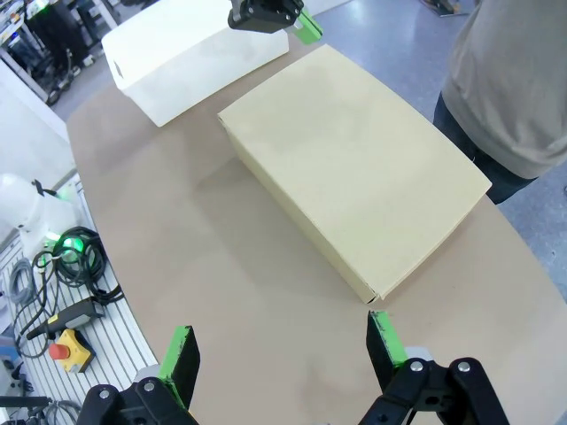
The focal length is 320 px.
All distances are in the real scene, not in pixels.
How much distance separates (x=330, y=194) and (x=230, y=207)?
208 mm

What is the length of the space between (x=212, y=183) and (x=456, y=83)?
0.550 metres

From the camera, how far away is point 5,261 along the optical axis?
0.791 meters

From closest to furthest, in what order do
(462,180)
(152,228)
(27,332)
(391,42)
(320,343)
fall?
(462,180)
(320,343)
(152,228)
(27,332)
(391,42)

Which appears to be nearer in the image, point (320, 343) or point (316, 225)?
point (316, 225)

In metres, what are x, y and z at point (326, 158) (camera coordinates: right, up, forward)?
(0.056, 0.083, 0.399)

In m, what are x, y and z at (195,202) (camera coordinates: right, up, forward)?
(-0.152, 0.037, 0.548)

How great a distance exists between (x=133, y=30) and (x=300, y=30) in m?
0.518

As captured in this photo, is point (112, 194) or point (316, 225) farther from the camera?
point (112, 194)

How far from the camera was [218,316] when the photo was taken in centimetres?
47.7

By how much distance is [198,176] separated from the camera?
56.5cm

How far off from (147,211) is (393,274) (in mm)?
440

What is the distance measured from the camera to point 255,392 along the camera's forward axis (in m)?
0.431

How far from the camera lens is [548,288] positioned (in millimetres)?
398

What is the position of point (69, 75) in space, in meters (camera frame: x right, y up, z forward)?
(-2.223, 1.543, 2.586)

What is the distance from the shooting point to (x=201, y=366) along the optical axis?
0.457 metres

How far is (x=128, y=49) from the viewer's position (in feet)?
1.964

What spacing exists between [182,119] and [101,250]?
1.221 feet

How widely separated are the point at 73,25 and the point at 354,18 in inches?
106.00

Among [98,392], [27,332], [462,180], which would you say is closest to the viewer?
[98,392]

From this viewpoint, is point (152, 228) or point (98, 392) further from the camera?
point (152, 228)

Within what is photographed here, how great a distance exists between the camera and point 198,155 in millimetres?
581

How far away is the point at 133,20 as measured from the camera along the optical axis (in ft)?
1.891
